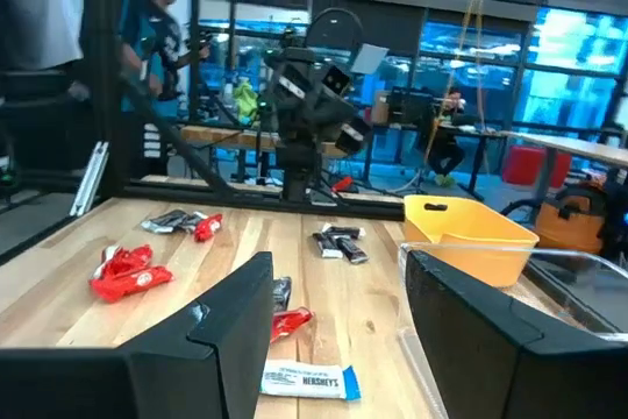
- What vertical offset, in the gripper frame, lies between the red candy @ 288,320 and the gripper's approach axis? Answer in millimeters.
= down: 184
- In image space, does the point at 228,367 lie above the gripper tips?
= no
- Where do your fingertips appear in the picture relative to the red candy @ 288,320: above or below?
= above
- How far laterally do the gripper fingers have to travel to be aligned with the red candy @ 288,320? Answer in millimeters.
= left: 38
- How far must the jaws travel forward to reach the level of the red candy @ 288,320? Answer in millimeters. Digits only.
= 221
